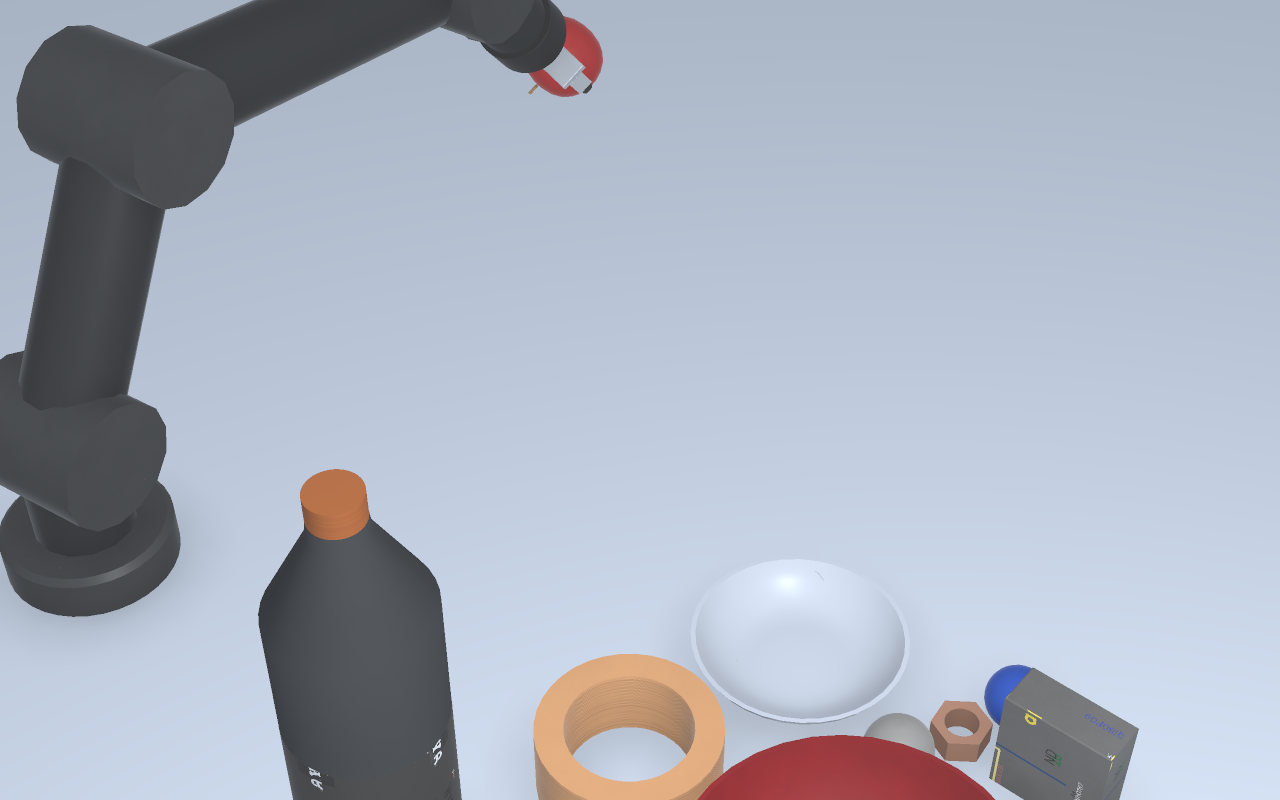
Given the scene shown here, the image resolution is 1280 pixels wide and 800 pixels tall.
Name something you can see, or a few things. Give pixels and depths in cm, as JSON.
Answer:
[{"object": "bottle", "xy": [358, 657], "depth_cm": 90.1}]

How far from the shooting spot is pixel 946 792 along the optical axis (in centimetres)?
107.9

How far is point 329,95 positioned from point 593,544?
0.586m

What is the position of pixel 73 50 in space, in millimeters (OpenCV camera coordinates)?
(-329, -203, 1124)

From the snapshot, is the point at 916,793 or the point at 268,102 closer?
the point at 916,793

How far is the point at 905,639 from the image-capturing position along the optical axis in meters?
1.189

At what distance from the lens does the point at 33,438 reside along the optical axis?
1.162 meters

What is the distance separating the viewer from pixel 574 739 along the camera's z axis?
1.151 m

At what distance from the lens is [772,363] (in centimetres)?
142.1

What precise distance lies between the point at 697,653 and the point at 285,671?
0.335 m

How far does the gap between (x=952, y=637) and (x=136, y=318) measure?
54.4 cm

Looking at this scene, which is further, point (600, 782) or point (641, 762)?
point (641, 762)

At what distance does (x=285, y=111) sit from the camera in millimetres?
1664

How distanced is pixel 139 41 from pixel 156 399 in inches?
19.33

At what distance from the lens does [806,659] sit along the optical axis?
120.8 cm

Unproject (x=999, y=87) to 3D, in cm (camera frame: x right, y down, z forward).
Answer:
(31.4, -27.3, 169.2)

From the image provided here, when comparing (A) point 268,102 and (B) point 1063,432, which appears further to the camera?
(B) point 1063,432

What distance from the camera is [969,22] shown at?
1.772 m
